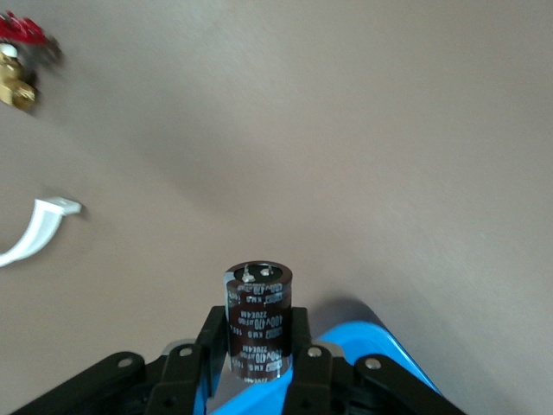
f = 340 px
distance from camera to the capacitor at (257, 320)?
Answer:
Its depth is about 14.2 centimeters.
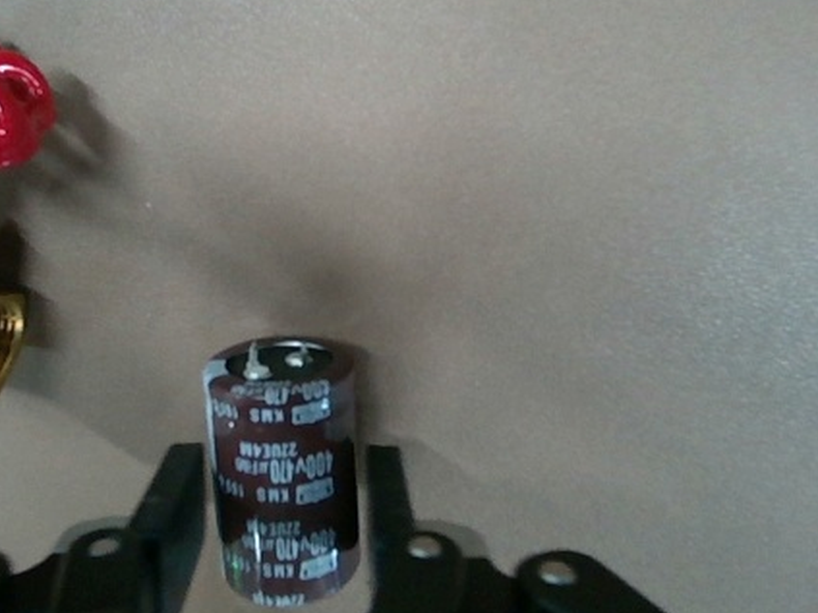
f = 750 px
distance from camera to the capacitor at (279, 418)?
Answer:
Its depth is about 14.0 centimeters.
